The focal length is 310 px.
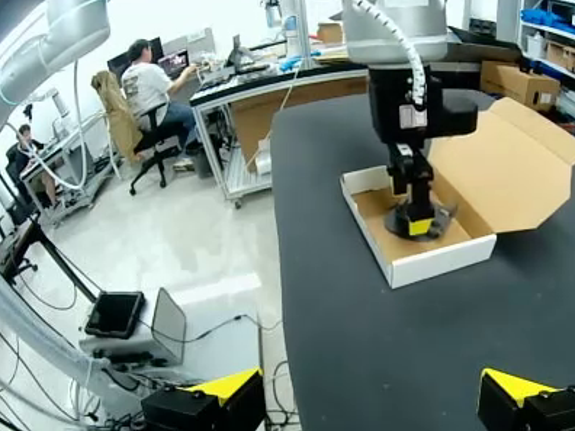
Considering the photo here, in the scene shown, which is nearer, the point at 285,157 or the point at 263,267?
the point at 285,157

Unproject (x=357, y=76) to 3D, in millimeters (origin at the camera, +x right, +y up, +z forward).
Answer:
(325, 742, 1463)

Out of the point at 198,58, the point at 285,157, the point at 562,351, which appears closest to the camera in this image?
the point at 562,351

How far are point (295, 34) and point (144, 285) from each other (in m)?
1.60

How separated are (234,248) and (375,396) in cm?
137.8

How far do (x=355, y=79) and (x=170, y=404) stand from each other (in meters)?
1.71

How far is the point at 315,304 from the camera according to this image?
0.34 m

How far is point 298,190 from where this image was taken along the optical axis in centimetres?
52.8

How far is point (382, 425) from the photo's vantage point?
216mm

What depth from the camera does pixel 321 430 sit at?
0.23 m

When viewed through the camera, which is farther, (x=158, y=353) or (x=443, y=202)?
(x=158, y=353)

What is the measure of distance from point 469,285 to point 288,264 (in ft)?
0.76

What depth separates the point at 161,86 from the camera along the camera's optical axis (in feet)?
7.53

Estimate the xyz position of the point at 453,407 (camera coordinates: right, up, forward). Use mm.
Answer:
(143, -175, 207)

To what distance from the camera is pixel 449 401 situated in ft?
0.70

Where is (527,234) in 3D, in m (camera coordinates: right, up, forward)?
(0.338, -0.017, 0.337)

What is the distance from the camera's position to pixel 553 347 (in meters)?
0.21

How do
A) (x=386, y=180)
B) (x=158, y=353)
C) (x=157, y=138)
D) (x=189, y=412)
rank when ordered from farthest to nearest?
(x=157, y=138)
(x=158, y=353)
(x=386, y=180)
(x=189, y=412)

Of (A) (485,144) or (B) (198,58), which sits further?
(B) (198,58)

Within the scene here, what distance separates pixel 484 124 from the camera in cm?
39.3

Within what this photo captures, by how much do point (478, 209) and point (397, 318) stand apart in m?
0.18

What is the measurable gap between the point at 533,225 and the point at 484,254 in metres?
0.07

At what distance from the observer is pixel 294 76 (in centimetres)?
144.7
